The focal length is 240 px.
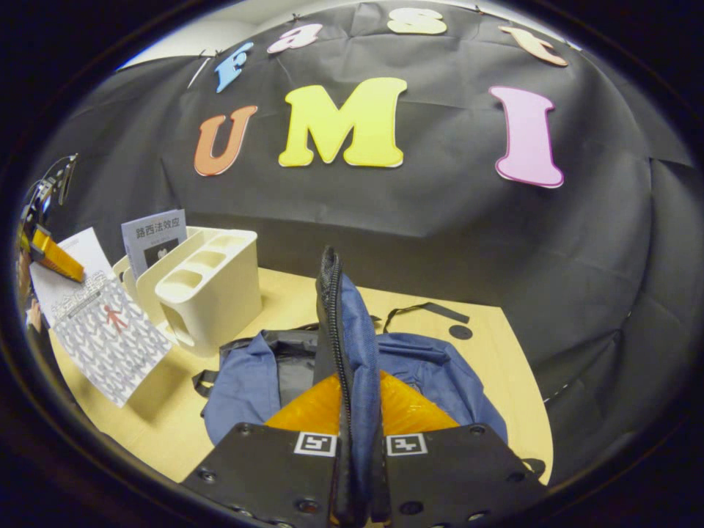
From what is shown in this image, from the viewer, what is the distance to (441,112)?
42.8cm

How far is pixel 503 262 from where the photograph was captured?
493 mm

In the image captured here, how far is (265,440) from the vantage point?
5.8 cm

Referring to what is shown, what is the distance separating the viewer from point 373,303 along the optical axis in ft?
1.898

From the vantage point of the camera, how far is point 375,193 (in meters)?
0.544

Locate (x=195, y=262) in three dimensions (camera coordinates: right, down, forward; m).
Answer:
(-0.303, -0.011, 0.397)

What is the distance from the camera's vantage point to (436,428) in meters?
0.070

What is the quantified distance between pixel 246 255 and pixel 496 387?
52.5 centimetres

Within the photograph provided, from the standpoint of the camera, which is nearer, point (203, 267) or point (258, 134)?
point (203, 267)

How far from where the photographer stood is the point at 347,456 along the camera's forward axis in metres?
0.058

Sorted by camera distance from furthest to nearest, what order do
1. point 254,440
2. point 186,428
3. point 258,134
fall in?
point 258,134 → point 186,428 → point 254,440

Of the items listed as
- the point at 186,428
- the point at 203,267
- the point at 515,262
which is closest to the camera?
the point at 186,428

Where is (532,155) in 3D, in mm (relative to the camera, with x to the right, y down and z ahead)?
(374, -277, 354)

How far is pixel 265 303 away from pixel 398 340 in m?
0.341

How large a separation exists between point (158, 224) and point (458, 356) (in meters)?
0.642

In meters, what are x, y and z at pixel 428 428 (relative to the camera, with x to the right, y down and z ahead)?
(0.030, 0.073, 0.071)

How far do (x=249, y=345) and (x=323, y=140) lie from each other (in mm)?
562

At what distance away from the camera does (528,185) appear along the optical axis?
392 millimetres

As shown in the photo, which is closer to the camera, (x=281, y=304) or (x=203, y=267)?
(x=203, y=267)

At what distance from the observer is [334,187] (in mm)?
577

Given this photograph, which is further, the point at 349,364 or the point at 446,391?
the point at 446,391

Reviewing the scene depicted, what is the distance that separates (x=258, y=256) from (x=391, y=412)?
730 millimetres
